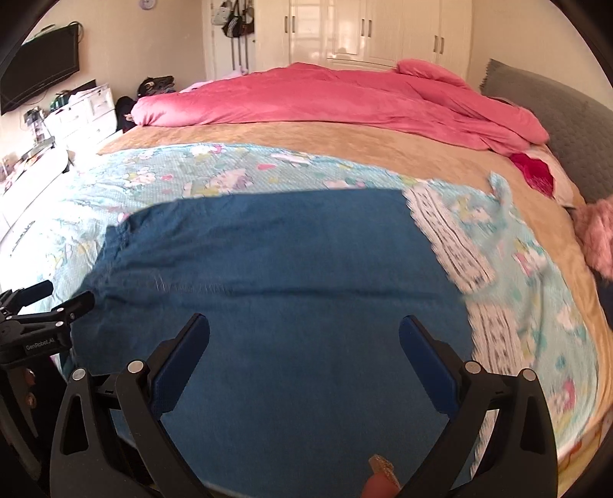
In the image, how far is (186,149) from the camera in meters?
0.508

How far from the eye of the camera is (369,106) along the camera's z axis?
0.631 metres

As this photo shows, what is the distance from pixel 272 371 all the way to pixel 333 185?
299 millimetres

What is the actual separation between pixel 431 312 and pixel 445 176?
1.258 feet

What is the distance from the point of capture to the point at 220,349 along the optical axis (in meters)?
0.179

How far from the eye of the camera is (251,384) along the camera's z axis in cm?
16.1

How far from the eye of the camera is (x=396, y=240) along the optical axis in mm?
281

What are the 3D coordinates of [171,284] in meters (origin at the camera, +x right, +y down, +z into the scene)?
(-0.141, 0.034, 0.222)

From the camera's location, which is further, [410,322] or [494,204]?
[494,204]

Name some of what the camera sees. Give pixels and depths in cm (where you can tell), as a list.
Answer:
- grey headboard [555, 126]
- rumpled pink duvet [345, 100]: 62.7 cm
- tan blanket [307, 145]: 49.8 cm
- wall TV [38, 76]

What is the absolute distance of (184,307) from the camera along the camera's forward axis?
0.203 m

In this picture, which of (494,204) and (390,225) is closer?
(390,225)

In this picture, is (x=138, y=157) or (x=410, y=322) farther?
(x=138, y=157)

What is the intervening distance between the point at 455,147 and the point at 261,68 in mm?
2425

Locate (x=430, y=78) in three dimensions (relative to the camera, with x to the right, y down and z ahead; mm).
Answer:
(546, -749, 696)

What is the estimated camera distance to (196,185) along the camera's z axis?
383 mm

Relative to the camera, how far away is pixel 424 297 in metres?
0.216

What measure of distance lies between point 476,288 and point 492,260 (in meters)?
0.068
